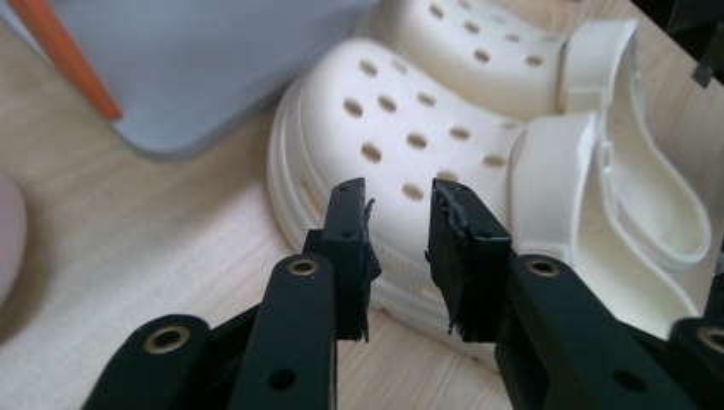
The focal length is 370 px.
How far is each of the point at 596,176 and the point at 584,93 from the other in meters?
0.041

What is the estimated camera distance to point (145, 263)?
171 millimetres

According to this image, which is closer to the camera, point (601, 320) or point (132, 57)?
point (601, 320)

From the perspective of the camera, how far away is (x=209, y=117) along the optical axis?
0.199 metres

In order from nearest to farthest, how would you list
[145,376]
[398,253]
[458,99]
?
[145,376]
[398,253]
[458,99]

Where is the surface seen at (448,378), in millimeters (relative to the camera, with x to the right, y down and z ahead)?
(46, 92, 196)

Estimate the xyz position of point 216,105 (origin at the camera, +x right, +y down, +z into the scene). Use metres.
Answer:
(-0.080, -0.055, 0.203)

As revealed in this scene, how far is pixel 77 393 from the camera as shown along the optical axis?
0.478 ft

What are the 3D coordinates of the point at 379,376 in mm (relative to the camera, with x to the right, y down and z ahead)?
(9, 86, 185)

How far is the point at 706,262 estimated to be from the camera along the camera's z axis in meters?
0.298

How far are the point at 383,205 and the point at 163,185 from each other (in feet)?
0.379

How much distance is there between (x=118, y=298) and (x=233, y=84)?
0.125 metres

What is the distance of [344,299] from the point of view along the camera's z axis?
0.261ft

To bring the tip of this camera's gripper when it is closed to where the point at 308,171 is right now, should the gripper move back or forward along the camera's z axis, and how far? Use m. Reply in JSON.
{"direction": "forward", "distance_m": 0.052}

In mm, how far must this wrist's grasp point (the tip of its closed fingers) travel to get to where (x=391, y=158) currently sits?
52

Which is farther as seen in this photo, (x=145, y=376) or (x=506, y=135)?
(x=506, y=135)

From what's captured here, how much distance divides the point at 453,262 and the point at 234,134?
165 millimetres

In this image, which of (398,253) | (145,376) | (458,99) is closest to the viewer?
(145,376)

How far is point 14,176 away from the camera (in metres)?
0.168

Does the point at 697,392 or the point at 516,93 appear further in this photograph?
the point at 516,93

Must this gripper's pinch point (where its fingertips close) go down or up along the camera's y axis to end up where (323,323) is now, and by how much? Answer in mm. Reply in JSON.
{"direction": "down", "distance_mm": 17}

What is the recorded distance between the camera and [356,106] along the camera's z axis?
162 millimetres

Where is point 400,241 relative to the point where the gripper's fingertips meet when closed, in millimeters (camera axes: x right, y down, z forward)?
(6, 13, 43)

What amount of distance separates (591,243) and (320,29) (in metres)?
0.211

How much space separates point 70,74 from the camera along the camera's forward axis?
16.9cm

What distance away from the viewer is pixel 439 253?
0.098 metres

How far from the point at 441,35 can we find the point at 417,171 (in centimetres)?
9.3
